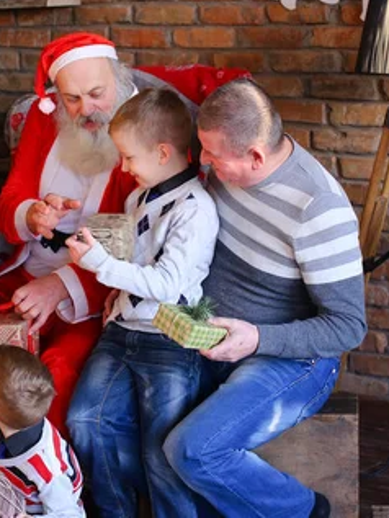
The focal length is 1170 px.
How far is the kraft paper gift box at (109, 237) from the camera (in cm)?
307.6
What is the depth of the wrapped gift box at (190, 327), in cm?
282.2
